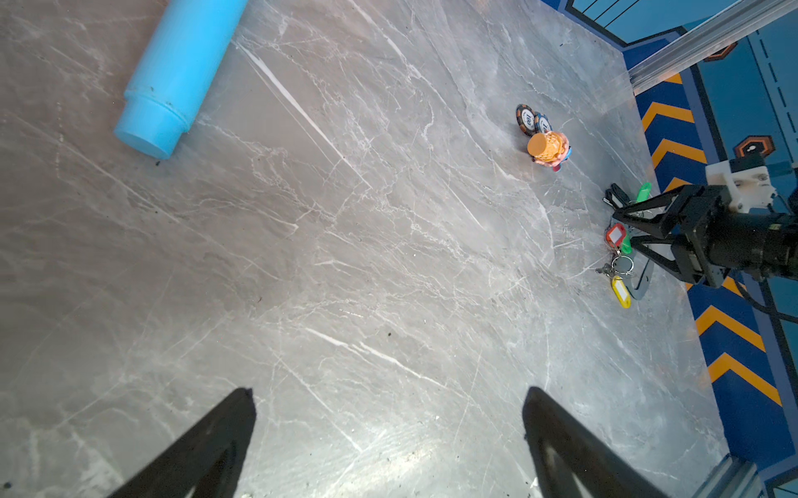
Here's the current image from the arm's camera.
- How far are you from the long light-blue tube near (181, 73)? Measure from the fingertips.
[A] 19.1 centimeters
[B] 13.0 centimeters
[C] 40.8 centimeters
[D] 27.9 centimeters
- A
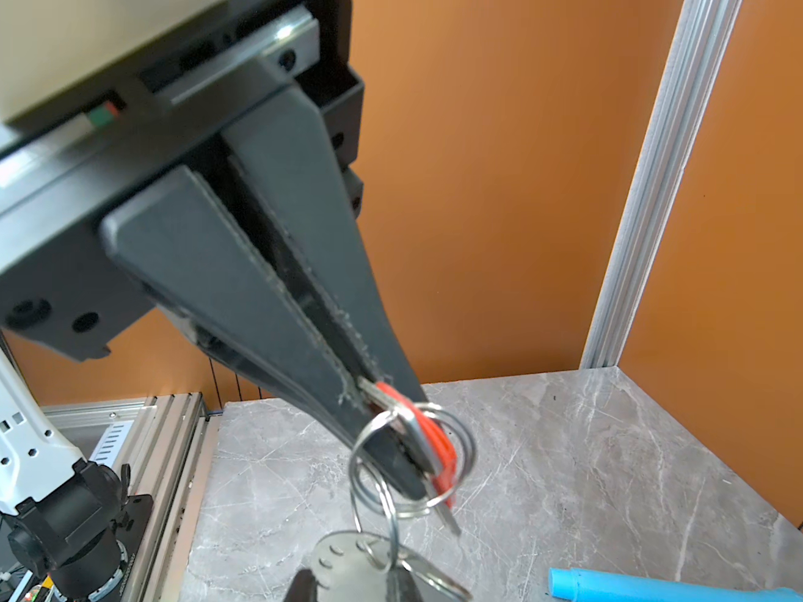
- How far are you from the red-tagged key near (442, 452)? Measure from the fingertips.
[A] 7.7 centimeters
[B] 4.1 centimeters
- B
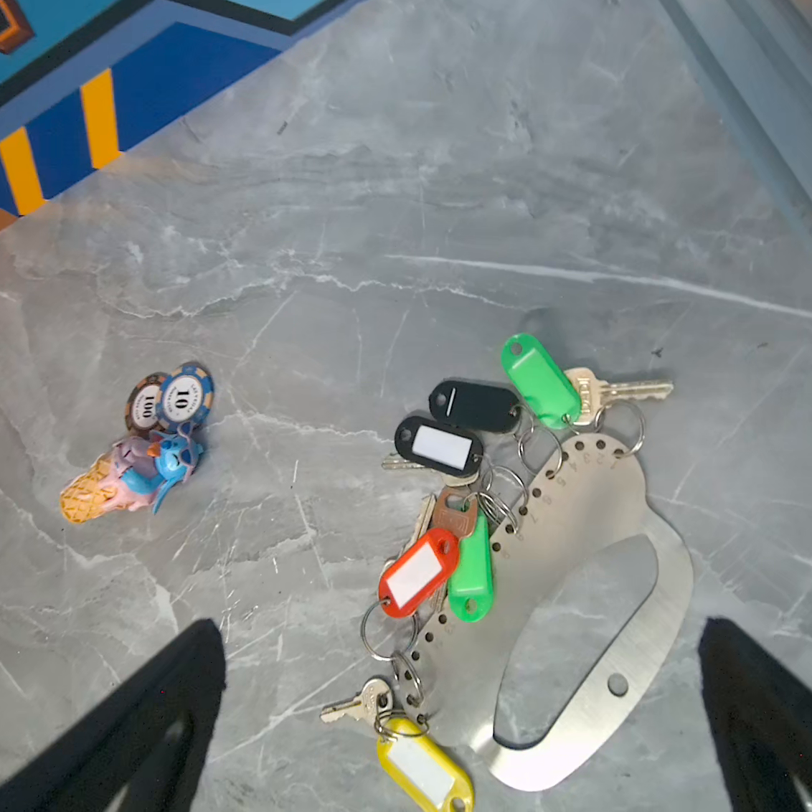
- How far are you from the keys near (455, 513)? Measure from the fingertips.
[A] 28.0 centimeters
[B] 14.3 centimeters
[C] 7.3 centimeters
- B
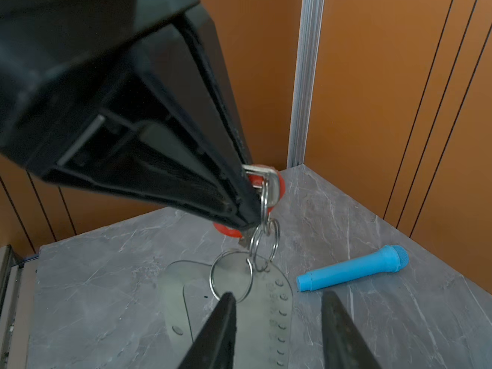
- How far are you from the red key near (274, 182)? Measure from the fingertips.
[A] 4.3 centimeters
[B] 2.7 centimeters
[C] 1.8 centimeters
- A
